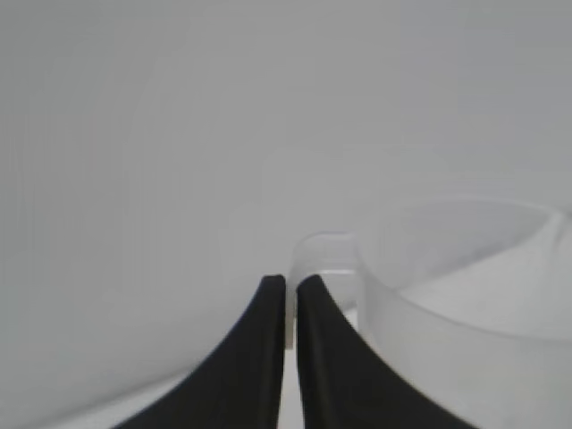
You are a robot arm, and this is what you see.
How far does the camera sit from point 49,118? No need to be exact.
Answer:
30 cm
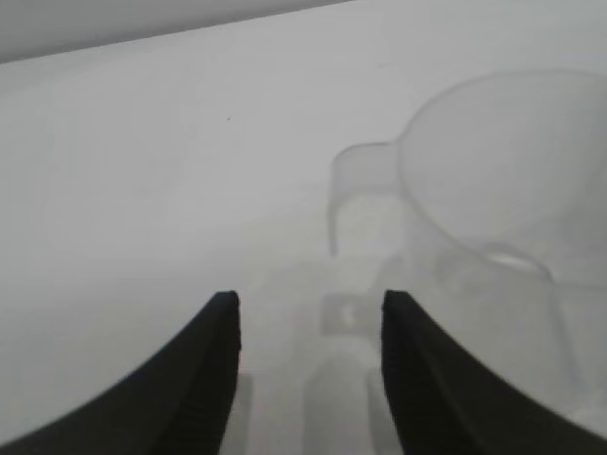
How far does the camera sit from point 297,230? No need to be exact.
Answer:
21 cm
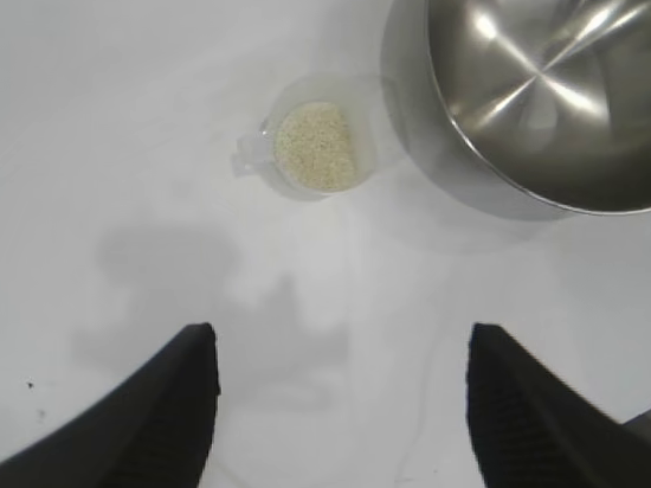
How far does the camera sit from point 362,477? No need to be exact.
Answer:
42 cm
